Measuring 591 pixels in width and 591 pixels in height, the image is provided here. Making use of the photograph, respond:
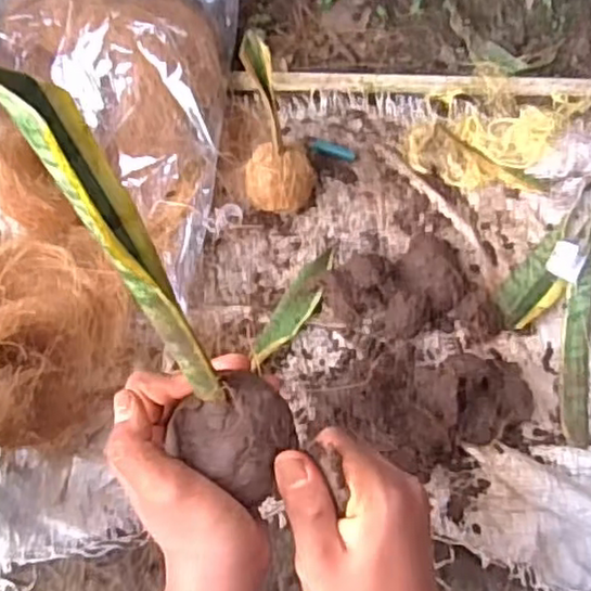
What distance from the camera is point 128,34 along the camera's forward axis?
2.543 feet

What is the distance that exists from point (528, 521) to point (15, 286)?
537mm

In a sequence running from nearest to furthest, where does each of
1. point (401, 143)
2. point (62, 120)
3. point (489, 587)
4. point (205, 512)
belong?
point (62, 120) → point (205, 512) → point (489, 587) → point (401, 143)

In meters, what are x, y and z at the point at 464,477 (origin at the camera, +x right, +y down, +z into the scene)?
(0.161, 0.173, 0.707)

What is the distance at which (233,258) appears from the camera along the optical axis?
0.793m

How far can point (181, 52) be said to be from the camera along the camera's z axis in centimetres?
76.9

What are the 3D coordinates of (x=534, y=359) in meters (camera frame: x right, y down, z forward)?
(0.243, 0.065, 0.758)

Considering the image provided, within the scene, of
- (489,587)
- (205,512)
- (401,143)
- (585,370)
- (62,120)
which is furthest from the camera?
(401,143)

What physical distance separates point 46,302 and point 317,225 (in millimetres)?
303

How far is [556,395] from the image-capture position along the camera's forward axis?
0.742 m

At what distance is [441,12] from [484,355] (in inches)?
17.73

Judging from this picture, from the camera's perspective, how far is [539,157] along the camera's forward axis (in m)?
0.825

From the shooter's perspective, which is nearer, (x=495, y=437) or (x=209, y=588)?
(x=209, y=588)

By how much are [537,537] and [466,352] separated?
0.598 ft

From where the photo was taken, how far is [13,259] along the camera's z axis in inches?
27.50

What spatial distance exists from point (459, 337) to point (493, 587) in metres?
0.237

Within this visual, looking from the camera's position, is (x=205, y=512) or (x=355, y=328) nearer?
(x=205, y=512)

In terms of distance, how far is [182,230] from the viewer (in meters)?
0.743

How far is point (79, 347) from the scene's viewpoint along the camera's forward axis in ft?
2.319

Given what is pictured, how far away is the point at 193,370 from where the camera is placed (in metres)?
0.346

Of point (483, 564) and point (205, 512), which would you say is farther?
point (483, 564)

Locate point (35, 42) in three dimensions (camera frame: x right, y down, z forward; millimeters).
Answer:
(-284, -276, 782)

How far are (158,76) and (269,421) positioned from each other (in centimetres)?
51.6
